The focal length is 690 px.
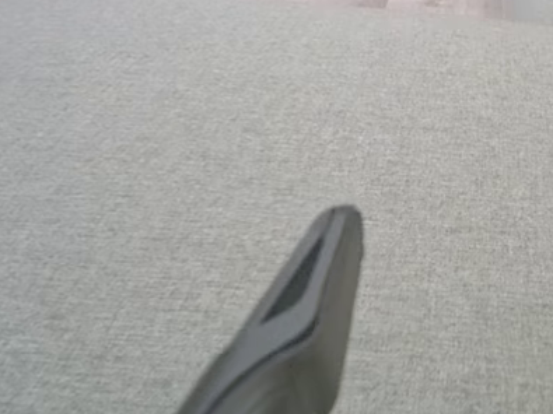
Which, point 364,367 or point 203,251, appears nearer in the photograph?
point 364,367

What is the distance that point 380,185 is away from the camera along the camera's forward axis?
26.5 cm

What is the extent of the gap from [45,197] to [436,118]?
0.156 meters

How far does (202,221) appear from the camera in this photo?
0.850ft

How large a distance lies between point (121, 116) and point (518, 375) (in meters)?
0.210

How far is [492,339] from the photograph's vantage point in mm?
201

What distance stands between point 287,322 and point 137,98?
10.62 inches

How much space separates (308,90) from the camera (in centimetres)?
33.6

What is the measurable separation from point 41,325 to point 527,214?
16.0cm

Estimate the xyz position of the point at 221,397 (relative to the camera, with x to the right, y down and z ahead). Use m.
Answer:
(-0.005, 0.020, 0.076)

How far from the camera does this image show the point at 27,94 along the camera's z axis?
0.354 m

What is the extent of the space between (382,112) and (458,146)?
43mm

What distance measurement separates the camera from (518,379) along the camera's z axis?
7.45 inches

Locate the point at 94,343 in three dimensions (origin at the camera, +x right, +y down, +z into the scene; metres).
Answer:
(-0.049, 0.039, 0.221)

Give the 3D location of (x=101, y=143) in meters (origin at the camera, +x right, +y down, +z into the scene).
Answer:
(-0.068, -0.026, 0.309)

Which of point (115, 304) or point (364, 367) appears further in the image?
point (115, 304)

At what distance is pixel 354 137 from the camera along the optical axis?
29.4 centimetres

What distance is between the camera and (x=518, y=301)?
21.1cm

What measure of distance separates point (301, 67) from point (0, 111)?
0.436 feet

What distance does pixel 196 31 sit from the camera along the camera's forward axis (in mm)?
415
